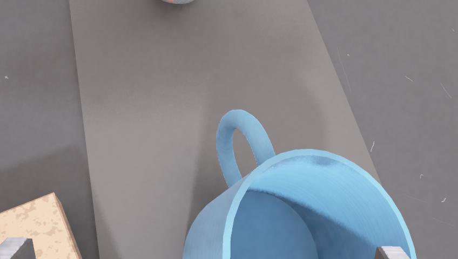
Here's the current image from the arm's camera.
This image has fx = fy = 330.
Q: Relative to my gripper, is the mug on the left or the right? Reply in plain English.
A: Compared with the jaws, the mug is off to the right.
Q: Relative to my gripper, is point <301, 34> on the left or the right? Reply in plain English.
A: Compared with the jaws, point <301, 34> is off to the right.
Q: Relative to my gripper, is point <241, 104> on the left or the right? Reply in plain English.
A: Compared with the jaws, point <241, 104> is off to the right.
